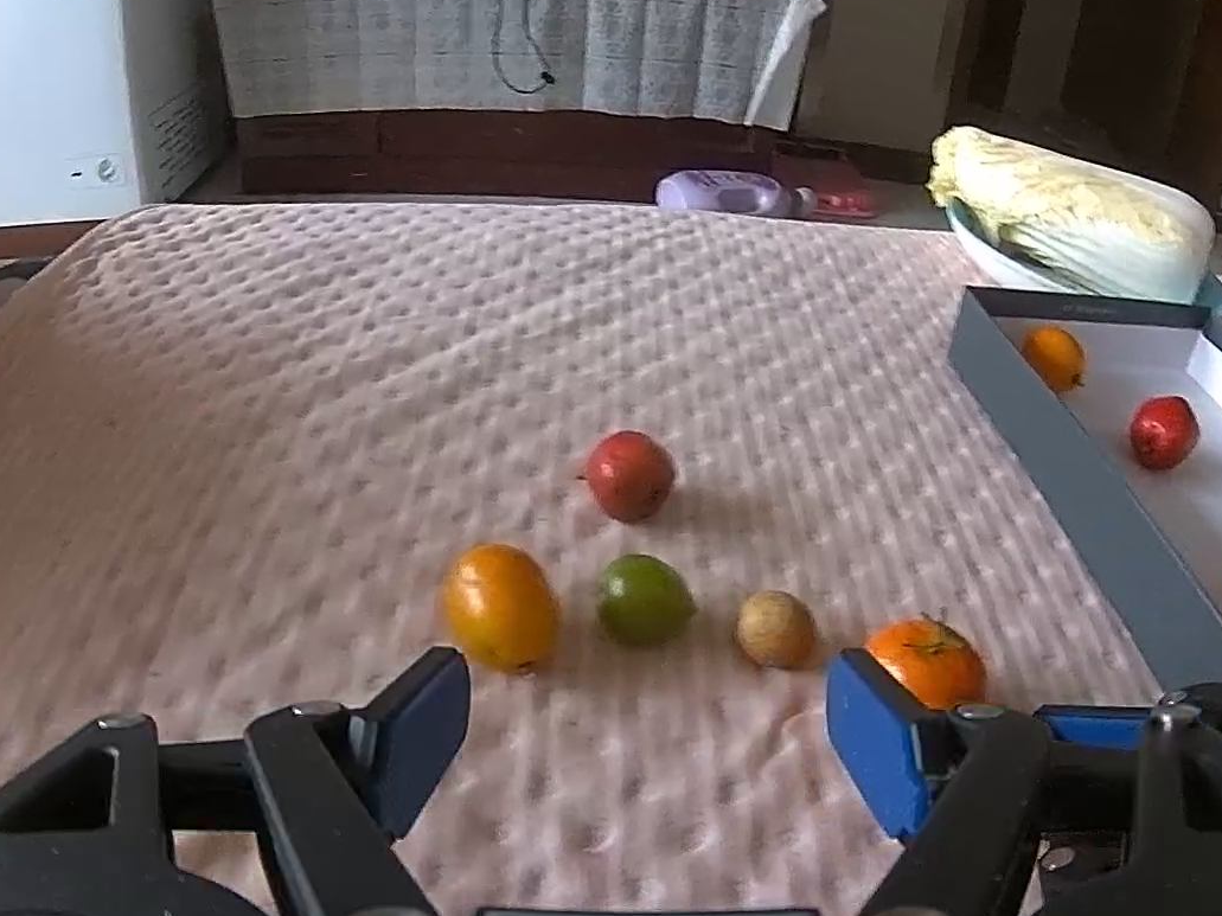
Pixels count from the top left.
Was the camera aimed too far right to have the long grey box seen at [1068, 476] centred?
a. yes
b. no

b

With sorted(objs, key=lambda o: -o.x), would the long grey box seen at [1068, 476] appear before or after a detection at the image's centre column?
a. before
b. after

a

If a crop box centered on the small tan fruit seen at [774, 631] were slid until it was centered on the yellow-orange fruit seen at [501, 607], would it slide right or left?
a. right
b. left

b

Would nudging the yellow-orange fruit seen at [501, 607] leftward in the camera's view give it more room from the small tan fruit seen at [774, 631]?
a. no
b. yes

b

